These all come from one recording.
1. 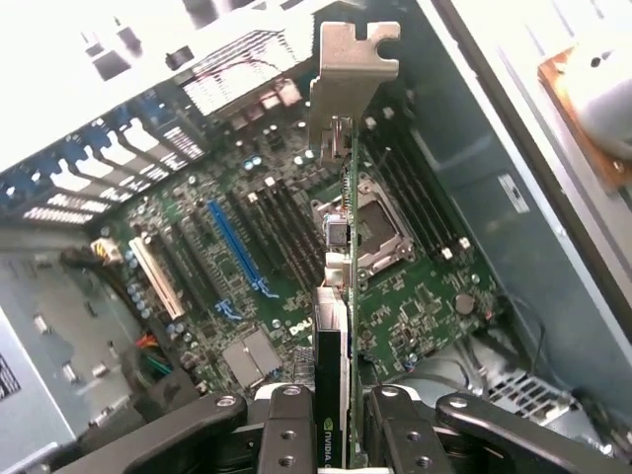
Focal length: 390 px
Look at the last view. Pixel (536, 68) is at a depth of 422 millimeters.
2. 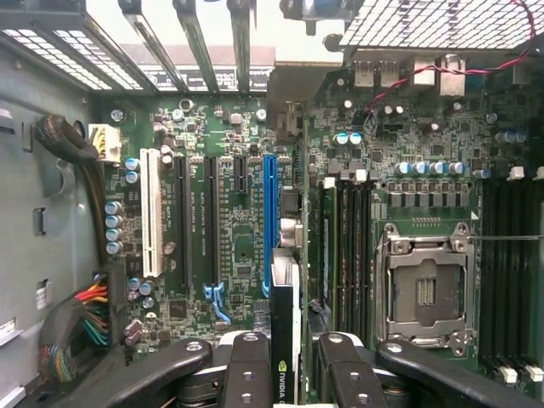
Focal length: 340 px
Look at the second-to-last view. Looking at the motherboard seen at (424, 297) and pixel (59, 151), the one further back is the motherboard seen at (424, 297).
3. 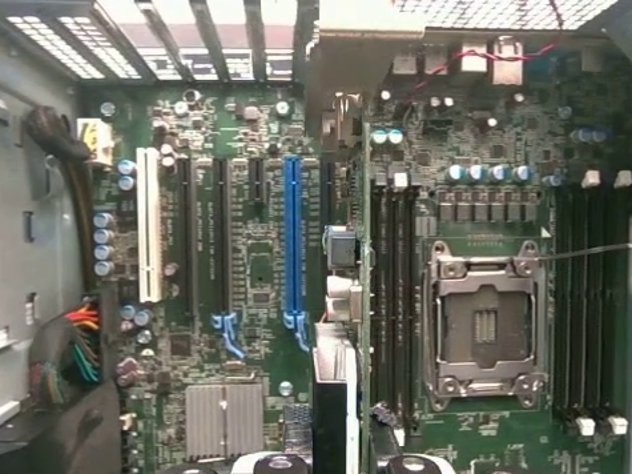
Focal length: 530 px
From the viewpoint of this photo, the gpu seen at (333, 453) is 119 millimeters away.
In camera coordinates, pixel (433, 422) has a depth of 315 millimeters.
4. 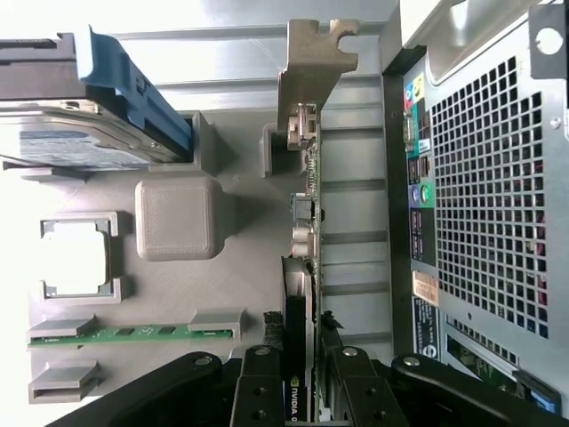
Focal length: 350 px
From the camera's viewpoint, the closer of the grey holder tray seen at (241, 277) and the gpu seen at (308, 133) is the gpu.
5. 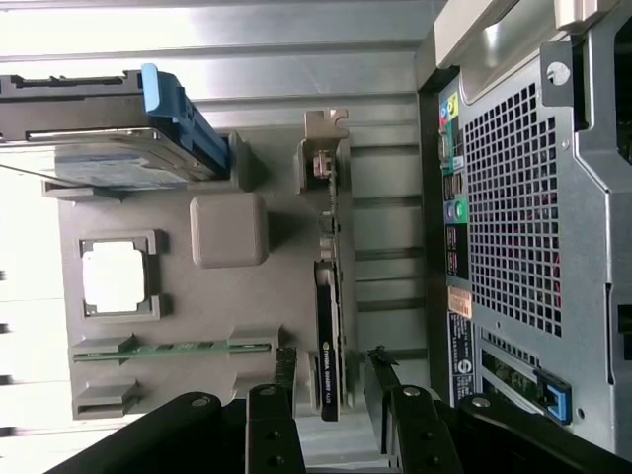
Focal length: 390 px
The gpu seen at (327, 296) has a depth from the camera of 217 millimeters.
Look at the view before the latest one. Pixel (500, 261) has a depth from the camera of 157 millimeters.
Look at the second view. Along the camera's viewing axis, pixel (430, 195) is 241 millimeters out.
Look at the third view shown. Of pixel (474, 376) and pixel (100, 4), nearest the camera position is pixel (100, 4).
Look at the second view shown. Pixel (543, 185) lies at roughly 245 millimeters from the camera.
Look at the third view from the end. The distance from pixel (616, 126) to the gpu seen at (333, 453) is 296 millimeters.
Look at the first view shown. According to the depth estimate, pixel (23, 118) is 394 millimeters from the camera.
